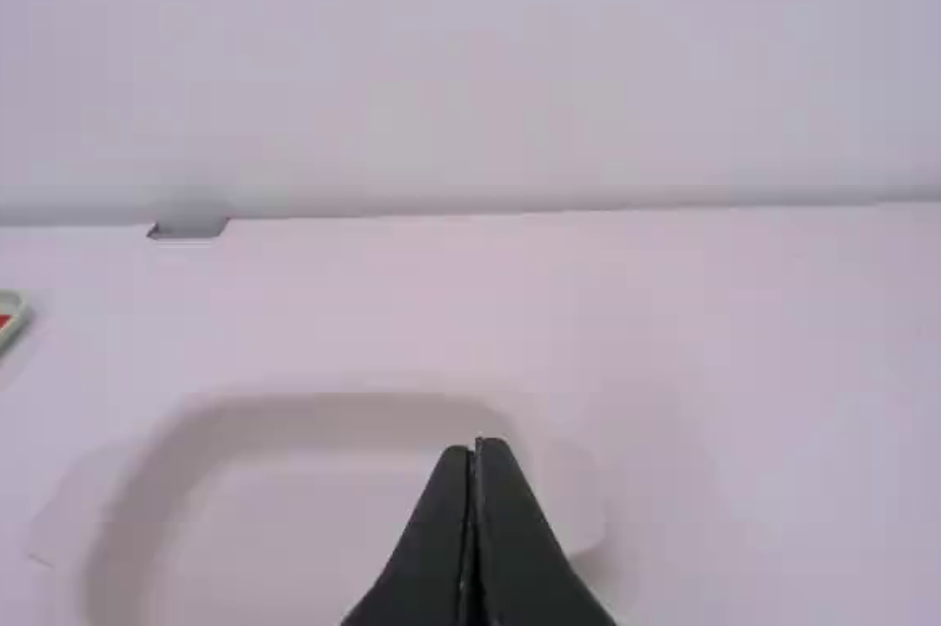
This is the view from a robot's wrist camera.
Q1. Give me the fingertip distance to the dish located at <326, 407>. I need it in cm. Return JSON.
A1. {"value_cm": 26.0}

